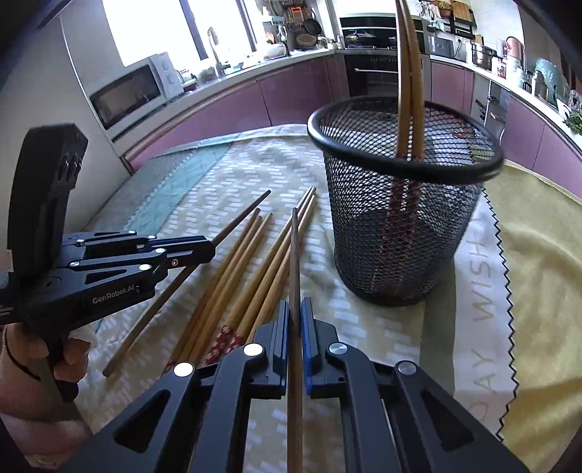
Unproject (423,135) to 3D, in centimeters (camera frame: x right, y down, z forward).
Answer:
(6.8, -6.0, 8.9)

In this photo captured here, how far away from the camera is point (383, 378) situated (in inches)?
2.64

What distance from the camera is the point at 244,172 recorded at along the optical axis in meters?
0.254

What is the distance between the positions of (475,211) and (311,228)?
5.97 inches

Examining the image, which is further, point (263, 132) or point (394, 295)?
point (263, 132)

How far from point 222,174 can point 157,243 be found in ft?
0.497

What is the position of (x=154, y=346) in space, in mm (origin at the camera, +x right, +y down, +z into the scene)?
(-108, 74, 139)

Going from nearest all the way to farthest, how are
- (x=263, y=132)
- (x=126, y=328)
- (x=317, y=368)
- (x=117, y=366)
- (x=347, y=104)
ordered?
(x=317, y=368)
(x=347, y=104)
(x=117, y=366)
(x=126, y=328)
(x=263, y=132)

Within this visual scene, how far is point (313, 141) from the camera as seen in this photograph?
0.078m

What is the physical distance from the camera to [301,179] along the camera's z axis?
0.220 m

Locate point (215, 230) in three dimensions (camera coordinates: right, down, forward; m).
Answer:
(-0.073, -0.021, 0.203)

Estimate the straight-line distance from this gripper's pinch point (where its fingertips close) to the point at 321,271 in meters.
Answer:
0.037

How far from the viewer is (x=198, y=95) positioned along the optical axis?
1.915 ft

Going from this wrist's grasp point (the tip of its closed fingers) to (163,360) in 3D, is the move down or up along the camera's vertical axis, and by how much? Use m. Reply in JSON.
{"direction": "down", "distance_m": 0.044}

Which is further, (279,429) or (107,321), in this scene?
(107,321)

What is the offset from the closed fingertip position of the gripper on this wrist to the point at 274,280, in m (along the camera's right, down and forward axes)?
(-0.013, -0.017, 0.021)

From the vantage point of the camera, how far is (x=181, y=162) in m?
0.336

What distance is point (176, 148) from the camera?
0.394 m

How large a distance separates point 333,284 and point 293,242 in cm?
4.0

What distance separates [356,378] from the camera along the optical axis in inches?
2.47

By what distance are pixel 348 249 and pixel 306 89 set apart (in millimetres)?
1594

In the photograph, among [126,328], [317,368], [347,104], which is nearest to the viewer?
[317,368]

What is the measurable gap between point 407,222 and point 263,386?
7.8 centimetres

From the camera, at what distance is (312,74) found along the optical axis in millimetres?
1272

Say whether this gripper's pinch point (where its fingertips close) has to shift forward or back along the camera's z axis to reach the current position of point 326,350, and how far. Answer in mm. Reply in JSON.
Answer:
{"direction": "back", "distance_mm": 50}

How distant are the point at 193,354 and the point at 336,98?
237.6 centimetres

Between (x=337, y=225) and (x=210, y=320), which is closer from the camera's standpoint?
(x=337, y=225)
